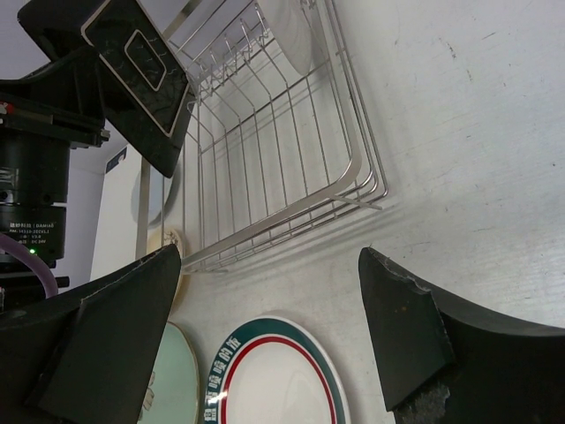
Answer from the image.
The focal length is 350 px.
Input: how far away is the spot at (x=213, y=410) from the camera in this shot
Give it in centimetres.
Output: 41 centimetres.
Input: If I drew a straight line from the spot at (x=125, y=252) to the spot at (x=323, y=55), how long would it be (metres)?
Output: 0.53 metres.
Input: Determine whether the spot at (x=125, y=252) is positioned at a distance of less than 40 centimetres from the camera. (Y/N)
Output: N.
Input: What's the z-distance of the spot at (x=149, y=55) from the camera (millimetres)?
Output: 414 millimetres.
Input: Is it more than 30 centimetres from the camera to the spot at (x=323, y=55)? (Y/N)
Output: Y.
